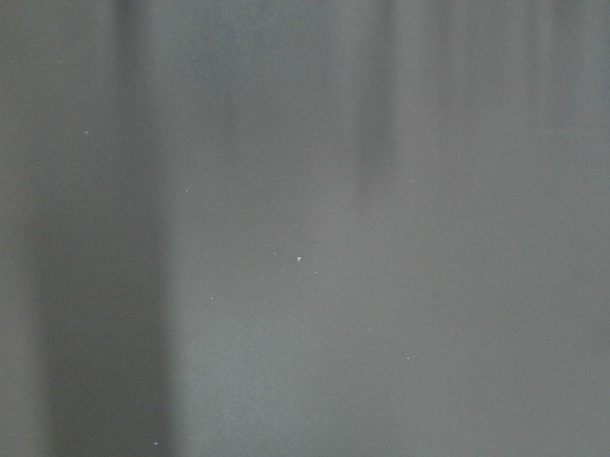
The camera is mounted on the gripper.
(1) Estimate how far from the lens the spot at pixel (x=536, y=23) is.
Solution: In camera coordinates, the spot at pixel (x=536, y=23) has a depth of 0.362m.
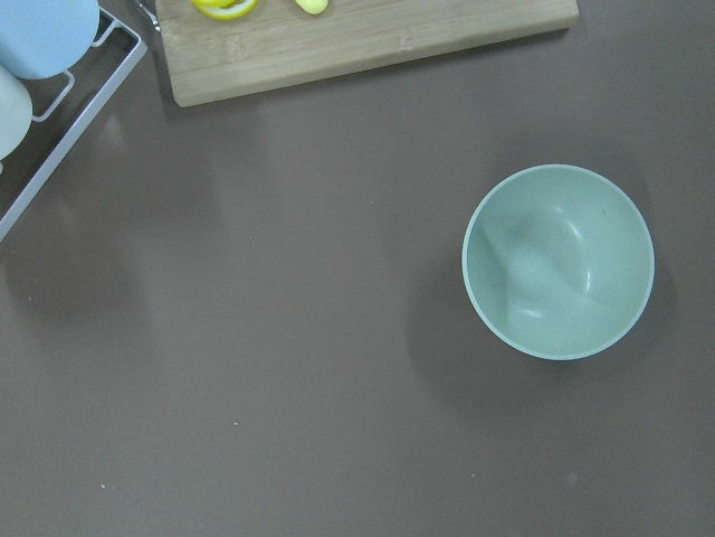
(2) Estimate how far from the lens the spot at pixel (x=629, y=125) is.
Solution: In camera coordinates, the spot at pixel (x=629, y=125) has a depth of 0.429m.
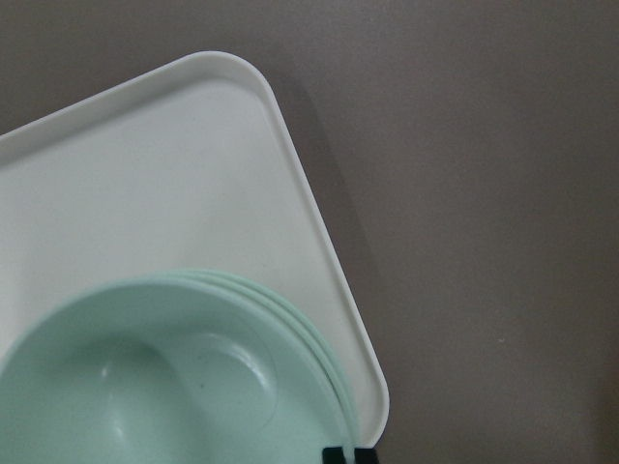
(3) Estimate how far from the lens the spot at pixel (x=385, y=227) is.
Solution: In camera coordinates, the spot at pixel (x=385, y=227) has a depth of 0.232m.
